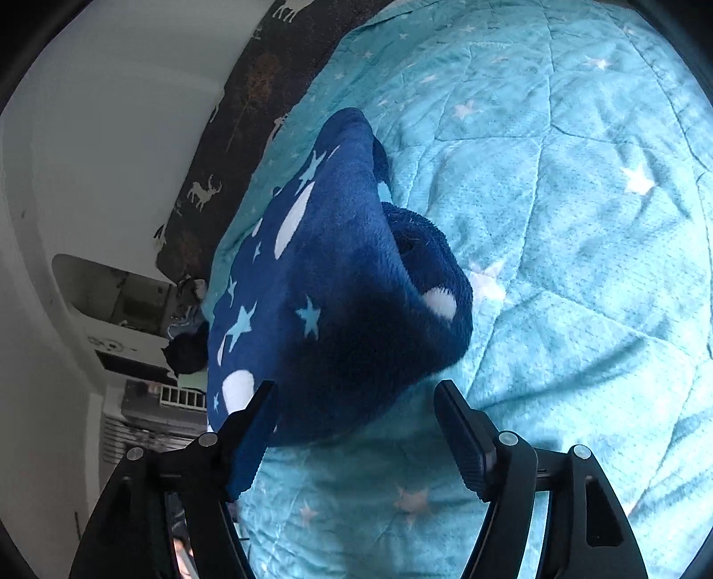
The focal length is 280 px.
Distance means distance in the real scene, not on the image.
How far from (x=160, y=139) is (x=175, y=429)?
4.011 meters

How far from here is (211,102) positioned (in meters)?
0.836

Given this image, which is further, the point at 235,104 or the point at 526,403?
the point at 235,104

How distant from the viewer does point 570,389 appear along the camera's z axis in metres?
0.078

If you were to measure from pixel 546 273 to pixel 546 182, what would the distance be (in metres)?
0.052

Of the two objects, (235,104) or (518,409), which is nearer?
(518,409)

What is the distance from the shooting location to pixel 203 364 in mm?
1228

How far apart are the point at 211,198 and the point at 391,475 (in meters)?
1.275

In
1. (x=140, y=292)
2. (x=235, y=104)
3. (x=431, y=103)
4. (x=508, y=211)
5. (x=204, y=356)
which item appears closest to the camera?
(x=508, y=211)

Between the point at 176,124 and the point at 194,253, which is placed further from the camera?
the point at 194,253

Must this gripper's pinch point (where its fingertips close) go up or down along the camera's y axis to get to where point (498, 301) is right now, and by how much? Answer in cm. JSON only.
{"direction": "up", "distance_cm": 4.1}

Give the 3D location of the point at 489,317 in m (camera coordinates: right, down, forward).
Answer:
(0.058, 0.003, 0.113)

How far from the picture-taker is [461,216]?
0.139 metres

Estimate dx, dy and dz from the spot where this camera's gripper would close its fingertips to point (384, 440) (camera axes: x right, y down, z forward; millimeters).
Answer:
(12, 33, 8)

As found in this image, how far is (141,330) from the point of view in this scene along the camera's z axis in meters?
2.507

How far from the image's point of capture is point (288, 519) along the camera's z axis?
0.654ft

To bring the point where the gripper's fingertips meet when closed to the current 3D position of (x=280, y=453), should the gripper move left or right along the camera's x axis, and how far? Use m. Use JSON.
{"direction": "left", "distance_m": 0.074}

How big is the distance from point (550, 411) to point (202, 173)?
1.387 meters

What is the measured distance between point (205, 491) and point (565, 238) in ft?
0.525

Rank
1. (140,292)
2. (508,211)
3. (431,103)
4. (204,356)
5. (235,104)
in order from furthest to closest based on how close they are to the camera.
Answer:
(140,292) > (204,356) > (235,104) > (431,103) > (508,211)

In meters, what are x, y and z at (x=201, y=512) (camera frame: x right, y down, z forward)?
(-0.040, 0.051, 0.047)

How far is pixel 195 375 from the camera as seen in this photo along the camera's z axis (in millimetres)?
1241

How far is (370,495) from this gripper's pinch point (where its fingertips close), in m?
0.071

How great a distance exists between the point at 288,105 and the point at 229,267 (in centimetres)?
67.0

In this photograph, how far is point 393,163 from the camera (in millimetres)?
212

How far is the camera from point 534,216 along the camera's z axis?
0.353 ft

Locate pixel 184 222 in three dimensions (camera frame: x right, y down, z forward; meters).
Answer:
(-0.897, -0.461, 1.169)
